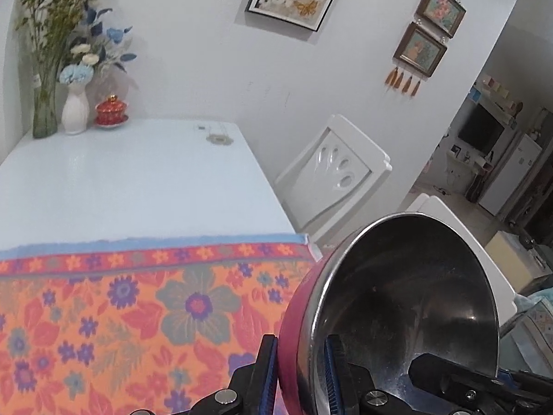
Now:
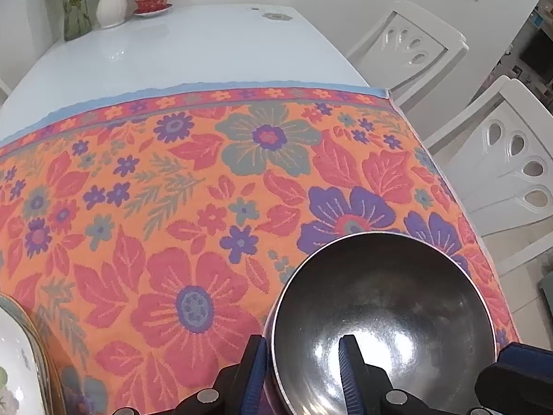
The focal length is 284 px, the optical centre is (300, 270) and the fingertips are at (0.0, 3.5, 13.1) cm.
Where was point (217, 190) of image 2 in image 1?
[159, 359]
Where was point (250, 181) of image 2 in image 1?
[184, 351]
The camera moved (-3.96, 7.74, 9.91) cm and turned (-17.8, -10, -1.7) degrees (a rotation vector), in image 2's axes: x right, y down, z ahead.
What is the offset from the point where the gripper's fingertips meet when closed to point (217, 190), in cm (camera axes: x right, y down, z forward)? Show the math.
Same point in image 1: (159, 359)
Lens distortion: too large to triangulate
Depth ≈ 25.3 cm
Right of the camera ≈ -7.9 cm
Down from the camera ≈ -7.6 cm
From the fingertips = (right, down, depth) - fingertips = (-7.9, -7.6, 25.3) - (0.0, 3.5, 13.1) = (-7.9, -11.1, 12.2) cm
Would closing now pinch that exact spot? no
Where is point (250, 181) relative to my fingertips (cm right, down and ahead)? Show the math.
Same point in image 1: (184, 351)
Lens distortion: too large to triangulate
Depth ≈ 26.6 cm
Right of the camera ≈ -4.9 cm
Down from the camera ≈ -8.7 cm
From the fingertips = (right, down, depth) - fingertips = (-4.9, -8.7, 26.6) - (0.0, 3.5, 13.1) = (-4.9, -12.2, 13.5) cm
Would closing now pinch that exact spot? no
